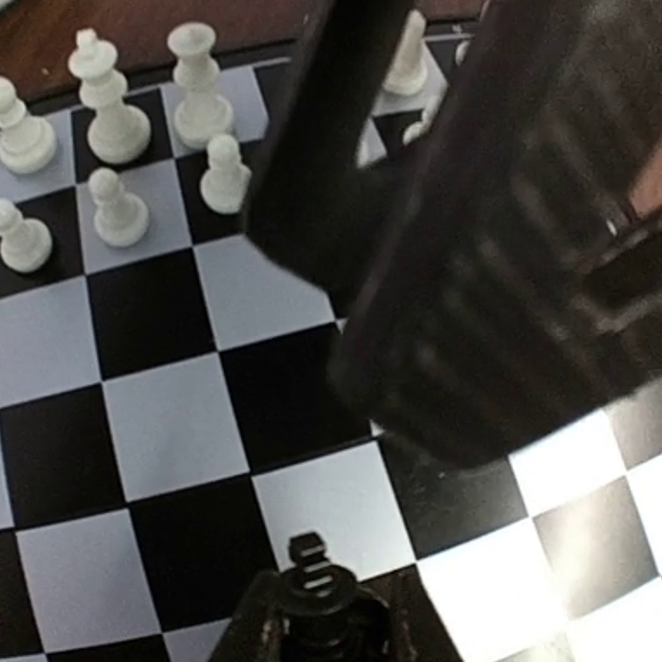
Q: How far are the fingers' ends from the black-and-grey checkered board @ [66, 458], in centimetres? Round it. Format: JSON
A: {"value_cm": 8}
